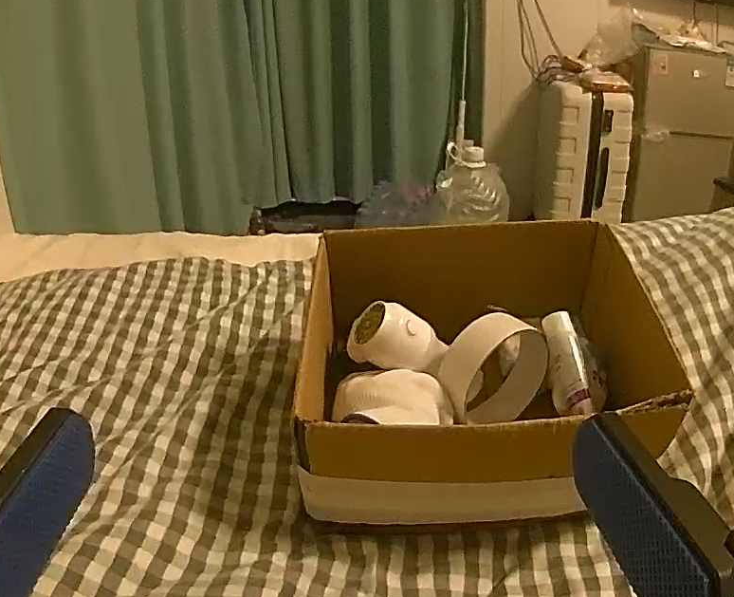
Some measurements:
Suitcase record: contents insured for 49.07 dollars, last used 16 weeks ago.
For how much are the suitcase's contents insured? The suitcase's contents are insured for 49.07 dollars.
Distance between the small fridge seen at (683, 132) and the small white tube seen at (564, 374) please 182.1 centimetres
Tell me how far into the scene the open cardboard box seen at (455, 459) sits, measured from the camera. 28.9 centimetres
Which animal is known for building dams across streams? Beavers are known for building dams across streams.
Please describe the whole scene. An open cardboard box holding several white items, including a ring and a tube, sits on a checked bedspread between two dark blue gripper fingers. Behind it are green curtains, a large clear plastic bottle, a pale suitcase and a small fridge.
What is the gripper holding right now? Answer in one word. Nothing
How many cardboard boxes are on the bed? There is one cardboard box on the bed.
